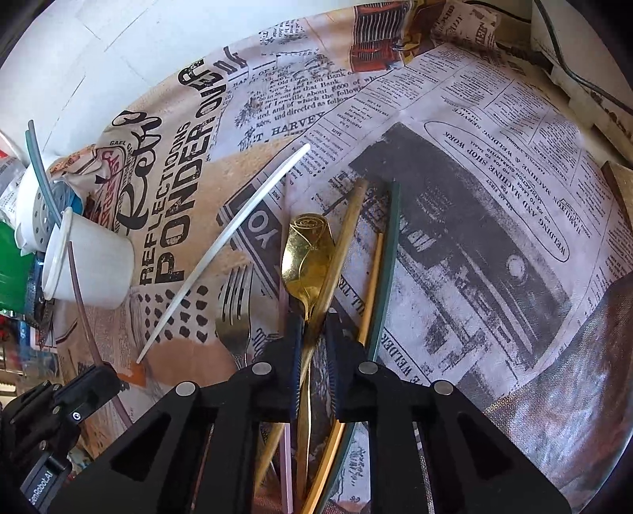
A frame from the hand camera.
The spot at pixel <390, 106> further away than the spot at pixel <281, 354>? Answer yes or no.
Yes.
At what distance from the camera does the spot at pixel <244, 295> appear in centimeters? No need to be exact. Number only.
15
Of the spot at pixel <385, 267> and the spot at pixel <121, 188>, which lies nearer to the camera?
spot at pixel <385, 267>
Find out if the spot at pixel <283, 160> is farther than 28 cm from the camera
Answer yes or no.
No.
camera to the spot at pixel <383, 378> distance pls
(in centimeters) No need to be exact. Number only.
7
